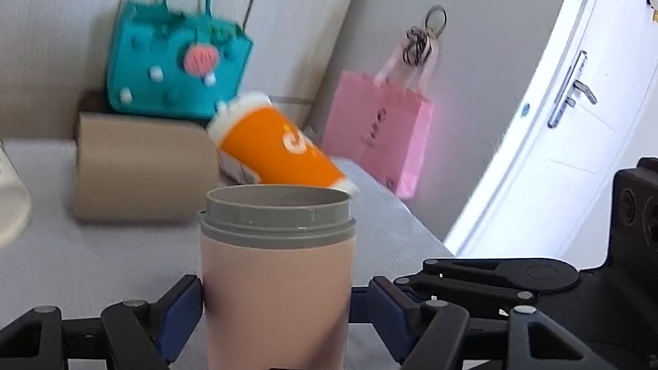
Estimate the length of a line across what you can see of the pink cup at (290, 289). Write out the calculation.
Actual span ≈ 5.2 cm
Edge pixels: (204, 289), (350, 289)
Apparent span = 350 - 204 = 146 px
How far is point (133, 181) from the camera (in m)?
0.265
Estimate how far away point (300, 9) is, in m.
1.105
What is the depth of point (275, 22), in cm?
109.1
